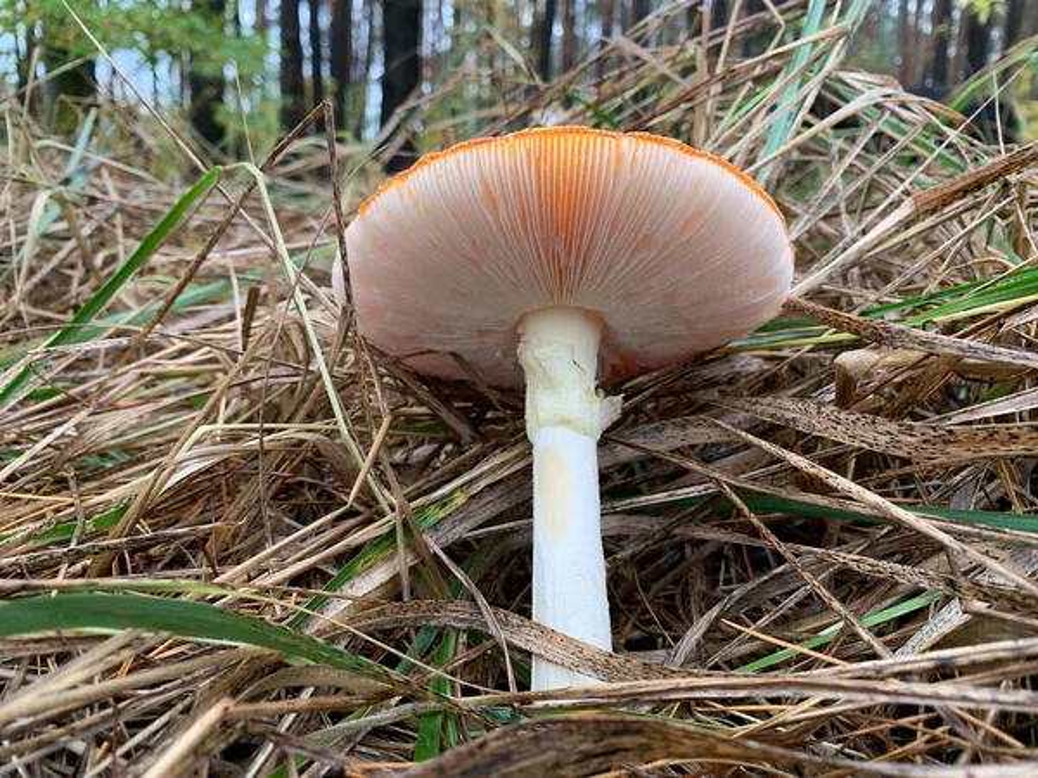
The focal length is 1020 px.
What's the white mushroom stem at pixel (564, 481)'s width? 1.7 centimetres wide.
Tell me the distance from the viewpoint to the green grass blade at pixel (836, 628). About 26.0 centimetres.
